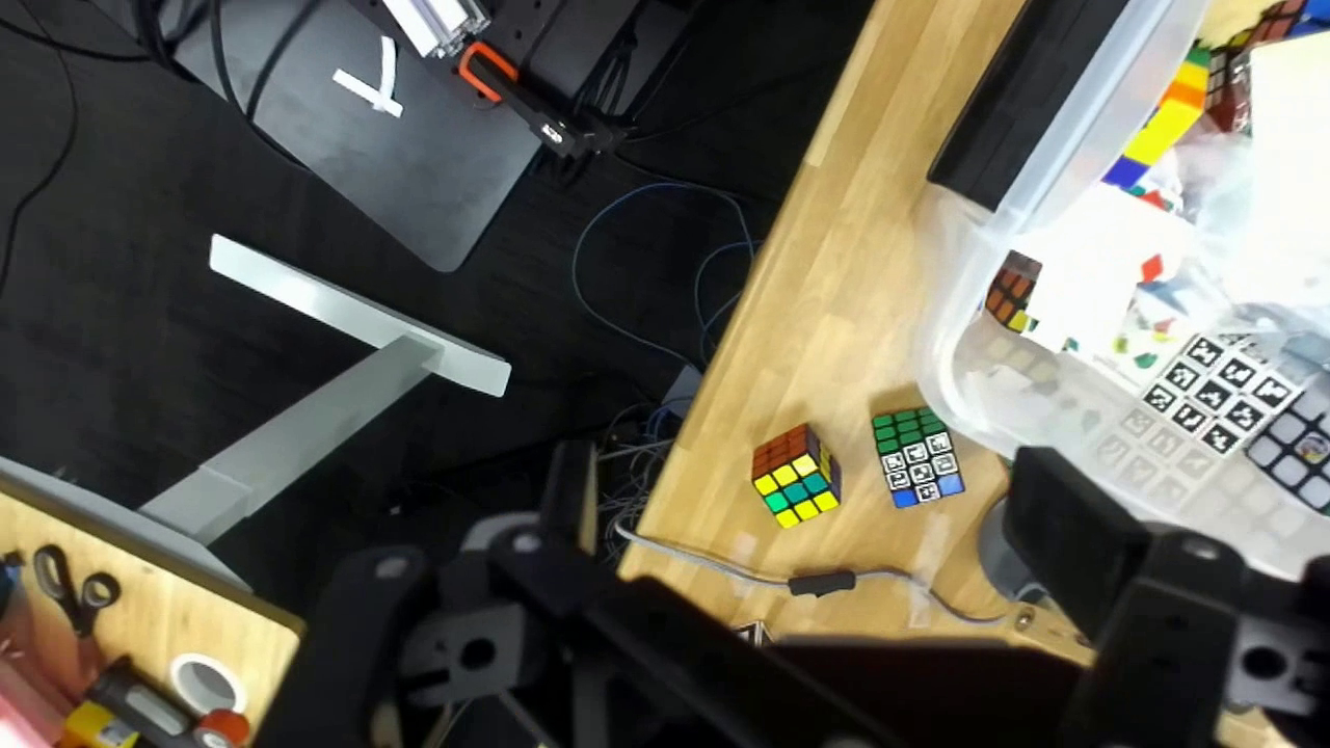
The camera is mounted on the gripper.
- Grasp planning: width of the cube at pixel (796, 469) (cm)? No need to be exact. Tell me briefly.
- Something like 7 centimetres.
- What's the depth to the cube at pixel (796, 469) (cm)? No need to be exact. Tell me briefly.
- It's 61 centimetres away.
